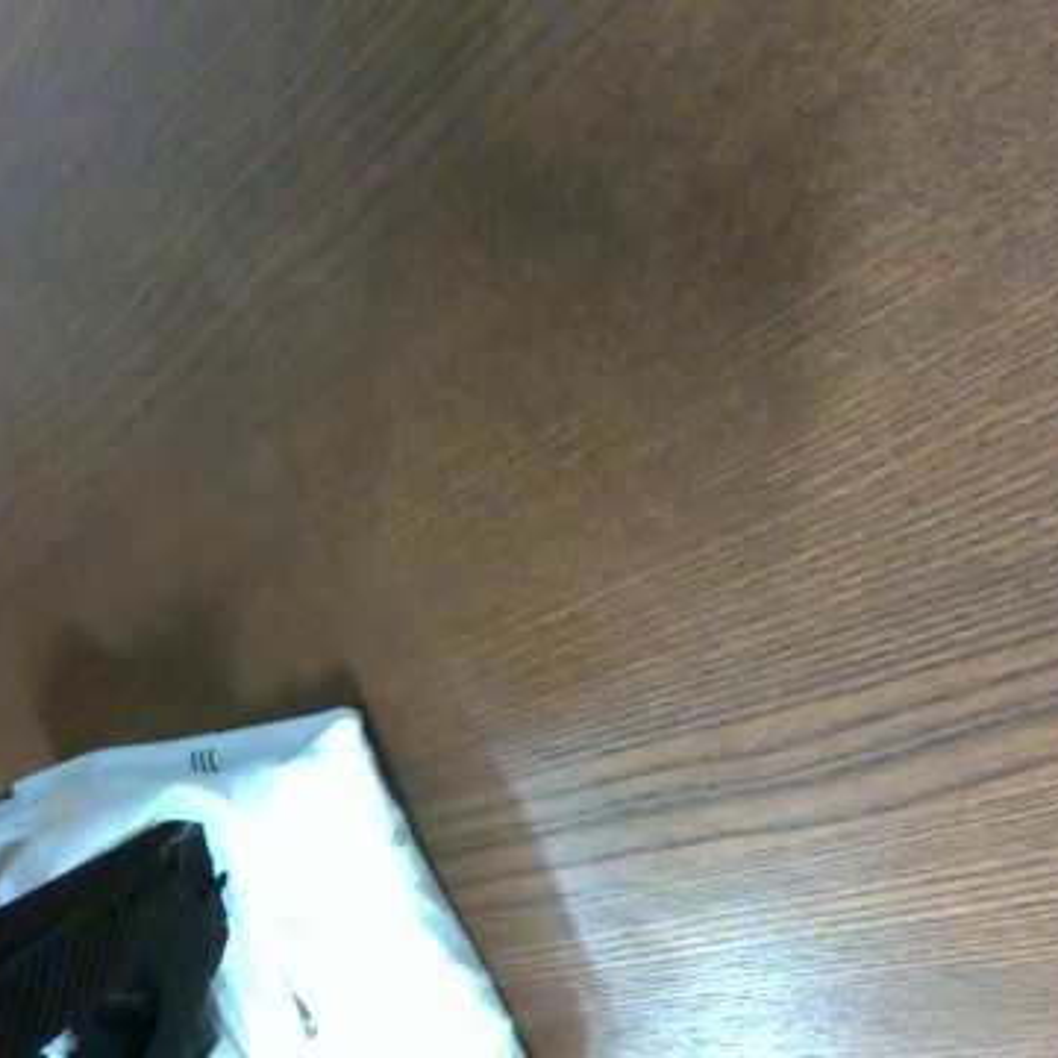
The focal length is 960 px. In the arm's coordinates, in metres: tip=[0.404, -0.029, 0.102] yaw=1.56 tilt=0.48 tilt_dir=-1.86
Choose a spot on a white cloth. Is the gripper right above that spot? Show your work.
White cloth: at (351, 944)
Going straight down, the gripper lands at: (915, 554)
Error right in the picture ~ -0.138 m
Error up in the picture ~ -0.127 m
Picture right, in the arm's axes = (cos(yaw), sin(yaw)) = (cos(1.56), sin(1.56)) = (0.011, 1.000)
Picture up, in the arm's axes = (-sin(yaw), cos(yaw)) = (-1.000, 0.011)
Move = error right * picture right + error up * picture up = -0.138 * (0.011, 1.000) + (-0.127) * (-1.000, 0.011) = (0.125, -0.139) m
Target = tip + move = (0.404, -0.029) + (0.125, -0.139) = (0.529, -0.168) m
Length of the move = sqrt(0.125**2 + (-0.139)**2) = 0.187 m
Lined up (within 0.02 m)? 0.187 >= 0.02, so no
